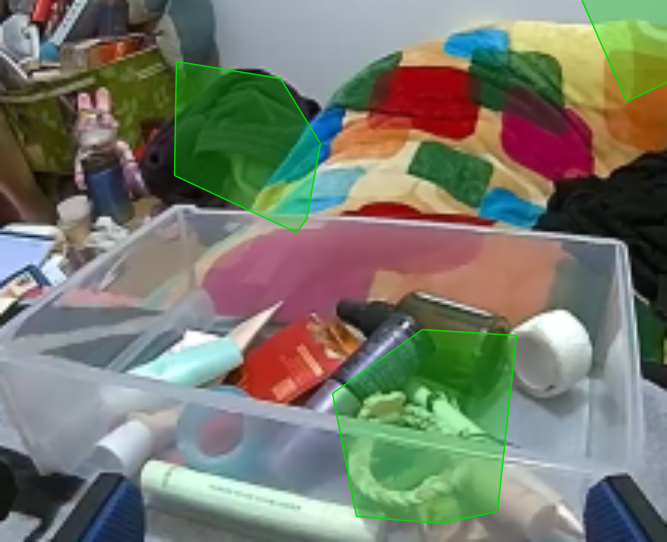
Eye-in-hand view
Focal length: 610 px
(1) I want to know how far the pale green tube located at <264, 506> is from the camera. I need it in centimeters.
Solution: 20.9
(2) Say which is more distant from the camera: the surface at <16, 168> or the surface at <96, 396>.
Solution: surface at <16, 168>
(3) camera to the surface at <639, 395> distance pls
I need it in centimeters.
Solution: 17.2
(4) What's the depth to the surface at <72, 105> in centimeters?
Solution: 171.1
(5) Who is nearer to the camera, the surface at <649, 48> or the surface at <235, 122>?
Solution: surface at <649, 48>
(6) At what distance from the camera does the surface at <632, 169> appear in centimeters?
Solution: 71.3
